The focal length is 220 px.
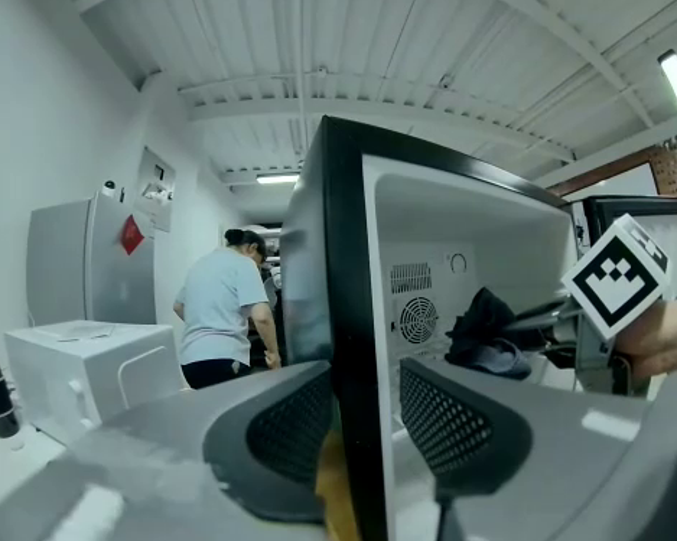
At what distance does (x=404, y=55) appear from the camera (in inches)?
50.91

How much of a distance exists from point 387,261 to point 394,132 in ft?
0.827

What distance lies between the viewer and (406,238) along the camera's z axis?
356 mm

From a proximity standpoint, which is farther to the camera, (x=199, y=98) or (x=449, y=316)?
(x=199, y=98)

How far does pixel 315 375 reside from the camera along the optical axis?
0.096 meters

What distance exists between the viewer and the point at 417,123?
6.686ft

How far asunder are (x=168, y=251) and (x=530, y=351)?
2.463m

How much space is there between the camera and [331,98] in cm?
189.2

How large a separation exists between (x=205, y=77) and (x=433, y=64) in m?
2.114

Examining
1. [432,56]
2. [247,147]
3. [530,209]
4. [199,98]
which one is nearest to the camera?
[530,209]

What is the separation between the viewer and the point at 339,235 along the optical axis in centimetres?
10.1

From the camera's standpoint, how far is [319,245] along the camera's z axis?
0.104 m

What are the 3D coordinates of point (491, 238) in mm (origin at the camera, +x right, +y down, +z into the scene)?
(306, -60, 371)

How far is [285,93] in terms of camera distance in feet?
5.925

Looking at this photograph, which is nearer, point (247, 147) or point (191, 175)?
point (191, 175)

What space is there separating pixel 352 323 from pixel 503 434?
0.239 feet

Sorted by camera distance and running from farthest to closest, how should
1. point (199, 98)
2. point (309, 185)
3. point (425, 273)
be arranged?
1. point (199, 98)
2. point (425, 273)
3. point (309, 185)

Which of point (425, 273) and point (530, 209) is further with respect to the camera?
point (425, 273)

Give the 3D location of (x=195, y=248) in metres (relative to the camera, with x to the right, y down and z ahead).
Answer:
(-1.819, -0.245, 2.554)

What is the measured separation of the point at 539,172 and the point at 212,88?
516.4cm

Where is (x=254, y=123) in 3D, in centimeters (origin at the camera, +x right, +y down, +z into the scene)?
(-105.7, -174.6, 224.7)

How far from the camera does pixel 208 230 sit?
115.34 inches

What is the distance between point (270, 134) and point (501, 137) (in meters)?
3.044
